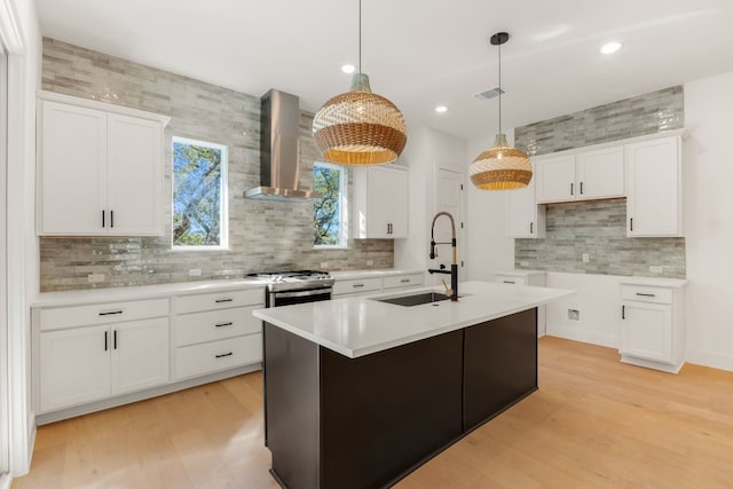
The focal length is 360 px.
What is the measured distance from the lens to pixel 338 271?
15.8ft

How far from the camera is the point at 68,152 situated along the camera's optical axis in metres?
2.77

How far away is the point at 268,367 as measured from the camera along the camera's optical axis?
7.03ft

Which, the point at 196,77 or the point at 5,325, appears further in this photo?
the point at 196,77

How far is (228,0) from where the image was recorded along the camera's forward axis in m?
2.54

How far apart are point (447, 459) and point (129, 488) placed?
176 centimetres

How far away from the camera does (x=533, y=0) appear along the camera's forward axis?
8.35 feet

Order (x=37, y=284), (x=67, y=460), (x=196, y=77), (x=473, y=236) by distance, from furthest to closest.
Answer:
(x=473, y=236) → (x=196, y=77) → (x=37, y=284) → (x=67, y=460)

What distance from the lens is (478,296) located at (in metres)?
2.80

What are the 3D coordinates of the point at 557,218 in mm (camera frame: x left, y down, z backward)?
(-2603, -360, -4961)

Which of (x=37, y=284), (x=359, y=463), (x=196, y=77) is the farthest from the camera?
(x=196, y=77)

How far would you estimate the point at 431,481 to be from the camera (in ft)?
6.54

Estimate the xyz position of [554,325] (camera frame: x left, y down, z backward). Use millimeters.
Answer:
(-2586, 1116, -4988)

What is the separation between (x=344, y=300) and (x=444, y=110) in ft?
10.5

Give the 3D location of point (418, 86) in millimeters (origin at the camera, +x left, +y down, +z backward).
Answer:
(-565, -1714, -3941)

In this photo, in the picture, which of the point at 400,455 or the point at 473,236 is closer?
the point at 400,455

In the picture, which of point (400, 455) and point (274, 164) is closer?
point (400, 455)

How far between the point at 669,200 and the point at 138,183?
514cm

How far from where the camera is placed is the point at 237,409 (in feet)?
9.32

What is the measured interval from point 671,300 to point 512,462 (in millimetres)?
2688

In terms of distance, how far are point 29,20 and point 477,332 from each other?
11.4ft

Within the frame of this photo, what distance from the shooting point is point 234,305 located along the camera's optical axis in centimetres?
338

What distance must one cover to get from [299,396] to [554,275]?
429 centimetres
